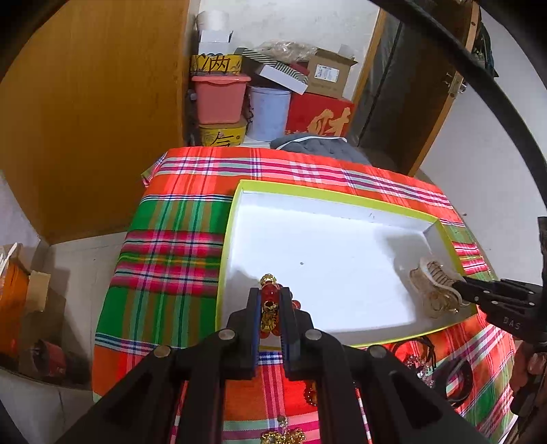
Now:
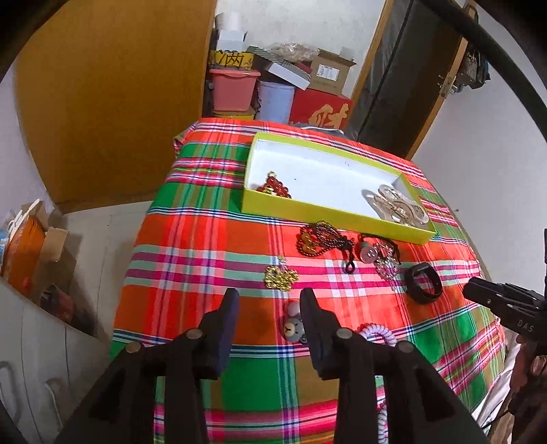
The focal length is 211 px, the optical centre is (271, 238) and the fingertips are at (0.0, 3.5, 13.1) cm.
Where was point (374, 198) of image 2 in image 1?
[410, 273]
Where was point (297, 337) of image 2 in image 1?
out of view
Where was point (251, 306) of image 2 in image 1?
out of view
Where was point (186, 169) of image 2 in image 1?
[137, 256]
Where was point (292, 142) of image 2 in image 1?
[294, 192]
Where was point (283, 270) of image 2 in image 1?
[285, 433]
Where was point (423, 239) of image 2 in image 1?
[461, 322]
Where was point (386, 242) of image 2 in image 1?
[421, 344]
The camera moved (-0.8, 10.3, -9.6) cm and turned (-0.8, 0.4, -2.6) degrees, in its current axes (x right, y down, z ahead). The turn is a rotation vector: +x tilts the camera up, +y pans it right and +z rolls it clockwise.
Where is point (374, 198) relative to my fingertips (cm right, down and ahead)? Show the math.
Same point in image 1: (410, 273)
Lens distortion: too large to triangulate
Depth by eye ≈ 28.0 cm
Right of the camera ≈ 15.1 cm
Down from the camera ≈ -5.9 cm
Offset = (right, down, depth) − fingertips = (15.1, -5.9, 28.0) − (0.0, 3.5, 13.1) = (15.1, -9.4, 14.9) cm
Between the fingers? no
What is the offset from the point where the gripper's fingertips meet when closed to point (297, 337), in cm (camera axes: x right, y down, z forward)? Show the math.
Same point in image 1: out of view, so can't triangulate
Depth by eye ≈ 14.9 cm
Right of the camera ≈ 2.0 cm
Down from the camera ≈ 7.7 cm
Offset = (right, down, depth) − fingertips = (2.0, 7.7, 14.9) − (0.0, 3.5, 13.1) = (2.0, 4.2, 1.8) cm
Between the fingers? no
